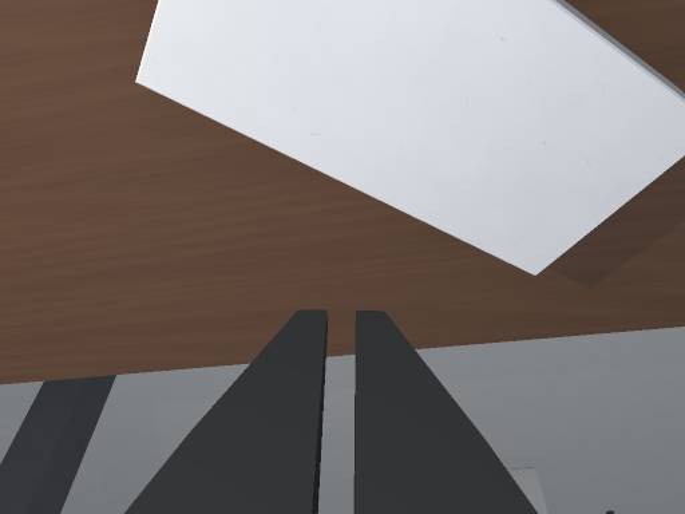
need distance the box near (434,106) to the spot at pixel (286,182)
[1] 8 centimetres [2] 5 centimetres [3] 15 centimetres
1
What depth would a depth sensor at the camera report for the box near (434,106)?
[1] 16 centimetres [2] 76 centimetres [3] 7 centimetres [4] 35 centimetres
1
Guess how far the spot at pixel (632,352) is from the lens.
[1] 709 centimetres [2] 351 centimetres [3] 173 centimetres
3
